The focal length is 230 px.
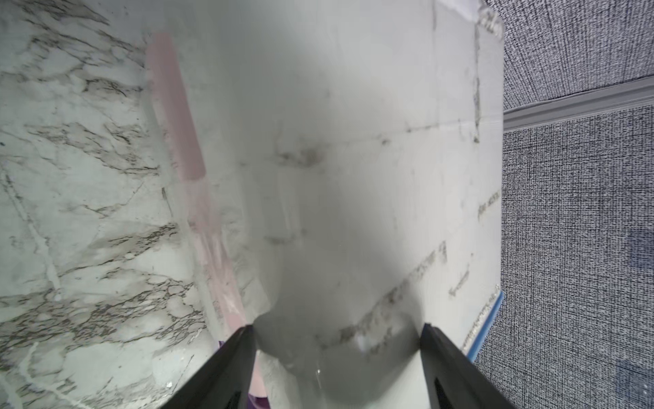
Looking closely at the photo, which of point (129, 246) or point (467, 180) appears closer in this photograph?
point (467, 180)

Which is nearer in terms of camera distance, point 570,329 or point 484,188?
point 484,188

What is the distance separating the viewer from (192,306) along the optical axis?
232 millimetres

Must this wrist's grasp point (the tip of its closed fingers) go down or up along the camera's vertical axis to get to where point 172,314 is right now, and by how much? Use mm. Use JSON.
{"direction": "down", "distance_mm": 45}

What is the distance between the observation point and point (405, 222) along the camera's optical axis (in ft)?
0.255

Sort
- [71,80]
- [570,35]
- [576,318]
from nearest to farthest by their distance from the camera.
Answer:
1. [71,80]
2. [570,35]
3. [576,318]

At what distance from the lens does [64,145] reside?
175 millimetres

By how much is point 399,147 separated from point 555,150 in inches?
25.89

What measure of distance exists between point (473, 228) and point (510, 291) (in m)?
0.591

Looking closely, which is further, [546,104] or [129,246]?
[546,104]

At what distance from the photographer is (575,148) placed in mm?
490

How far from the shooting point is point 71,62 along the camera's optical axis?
176 mm

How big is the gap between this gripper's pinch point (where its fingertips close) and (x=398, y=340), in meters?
0.029

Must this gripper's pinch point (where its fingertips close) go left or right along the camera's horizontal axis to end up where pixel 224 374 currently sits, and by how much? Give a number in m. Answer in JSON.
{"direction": "left", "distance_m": 0.034}

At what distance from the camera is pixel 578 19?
1.033 feet

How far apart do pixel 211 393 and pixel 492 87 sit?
0.609 ft

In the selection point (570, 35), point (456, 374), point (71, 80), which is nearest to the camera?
point (456, 374)

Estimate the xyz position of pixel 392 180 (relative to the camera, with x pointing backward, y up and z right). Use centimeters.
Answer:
(-7.2, 0.8, 1.9)

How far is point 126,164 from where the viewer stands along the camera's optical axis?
7.80 inches

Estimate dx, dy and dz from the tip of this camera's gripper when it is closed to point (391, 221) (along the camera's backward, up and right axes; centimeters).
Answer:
(2.3, 4.6, 1.8)

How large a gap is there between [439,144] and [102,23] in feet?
0.907

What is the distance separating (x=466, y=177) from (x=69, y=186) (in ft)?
0.914

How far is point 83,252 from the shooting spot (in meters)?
0.182

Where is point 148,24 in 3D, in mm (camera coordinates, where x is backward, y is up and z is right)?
(-205, 155, -167)

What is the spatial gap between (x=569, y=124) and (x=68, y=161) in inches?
31.61

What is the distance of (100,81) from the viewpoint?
7.35 inches

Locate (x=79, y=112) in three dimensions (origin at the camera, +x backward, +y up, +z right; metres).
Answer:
(-0.179, 0.070, -0.201)
